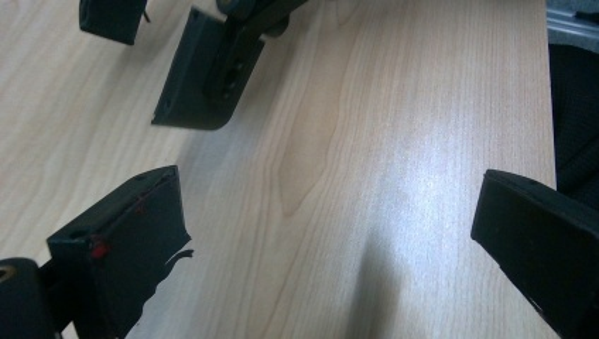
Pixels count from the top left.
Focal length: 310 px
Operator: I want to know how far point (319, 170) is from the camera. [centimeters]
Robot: 15.8 cm
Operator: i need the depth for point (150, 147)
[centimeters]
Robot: 16.4 cm
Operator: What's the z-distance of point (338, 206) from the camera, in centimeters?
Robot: 15.0 cm
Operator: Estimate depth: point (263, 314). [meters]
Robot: 0.132 m
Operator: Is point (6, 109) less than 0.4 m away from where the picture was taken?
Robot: yep
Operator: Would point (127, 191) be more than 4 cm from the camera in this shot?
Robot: yep
